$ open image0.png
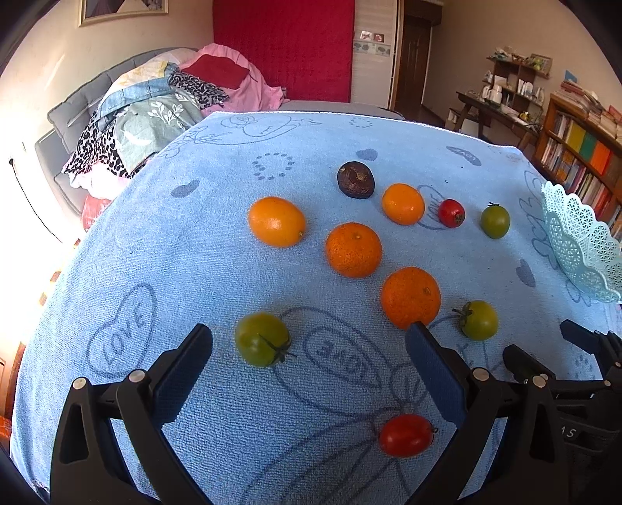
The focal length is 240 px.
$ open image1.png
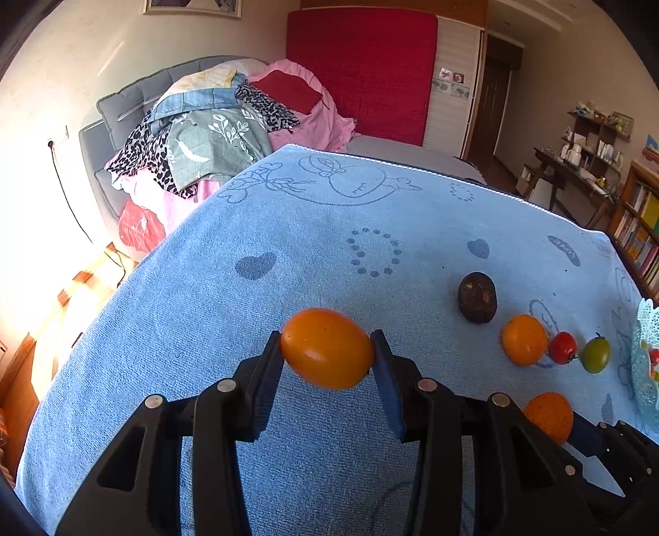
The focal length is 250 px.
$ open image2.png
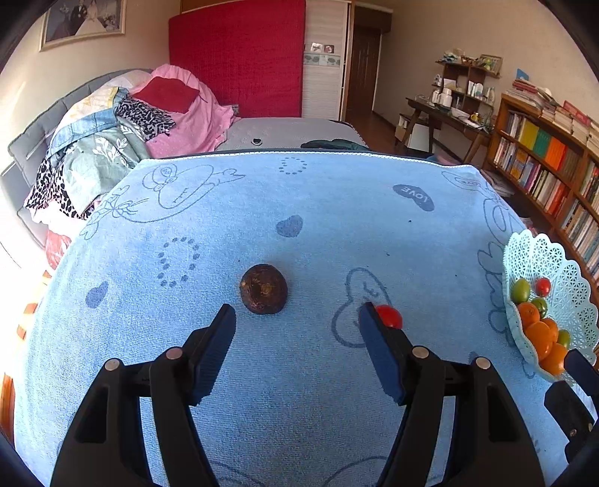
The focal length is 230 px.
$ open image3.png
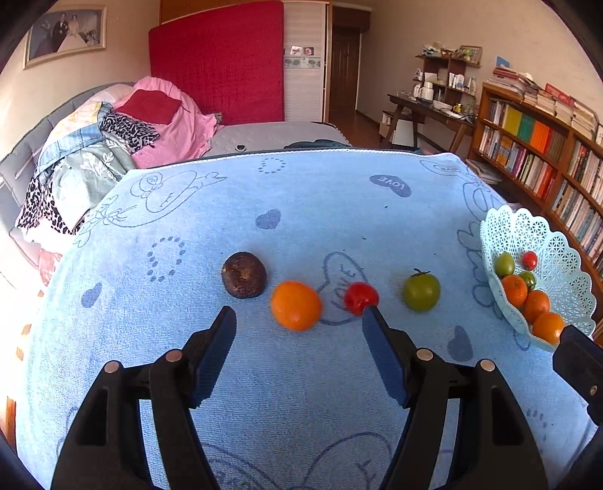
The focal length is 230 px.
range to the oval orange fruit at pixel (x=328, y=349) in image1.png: 10.3 cm
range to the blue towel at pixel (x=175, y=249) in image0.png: 18.0 cm
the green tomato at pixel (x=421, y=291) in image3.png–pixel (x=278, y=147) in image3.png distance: 144.5 cm
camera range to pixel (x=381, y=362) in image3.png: 8.2 cm
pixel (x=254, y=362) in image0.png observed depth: 11.1 cm
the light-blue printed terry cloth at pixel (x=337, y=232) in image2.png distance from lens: 26.3 cm
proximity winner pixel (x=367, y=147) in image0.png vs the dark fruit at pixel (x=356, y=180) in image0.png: The dark fruit at pixel (x=356, y=180) in image0.png
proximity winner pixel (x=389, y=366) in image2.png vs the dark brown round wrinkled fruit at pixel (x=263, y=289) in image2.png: Pixel (x=389, y=366) in image2.png
